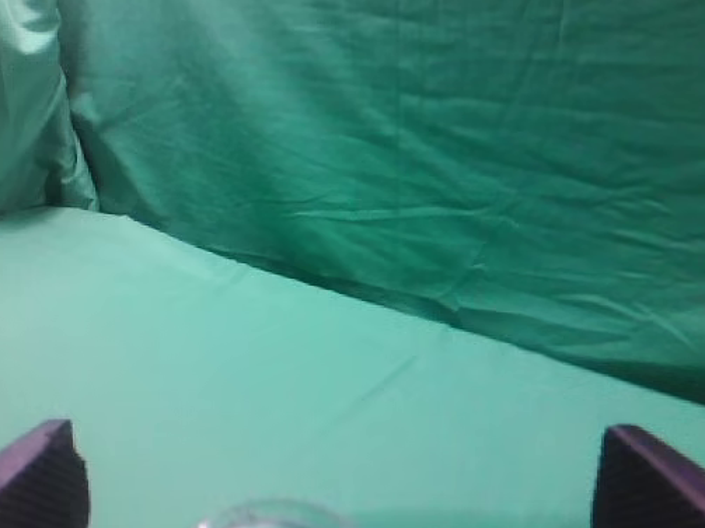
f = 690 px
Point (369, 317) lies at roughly 0.579 m from the camera.
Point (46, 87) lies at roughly 0.800 m from the camera.
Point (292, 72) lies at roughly 0.639 m from the camera.
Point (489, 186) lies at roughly 0.550 m from the camera.
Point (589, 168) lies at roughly 0.499 m from the camera.
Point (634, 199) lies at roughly 0.486 m from the camera.
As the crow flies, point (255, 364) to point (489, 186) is 0.231 m.
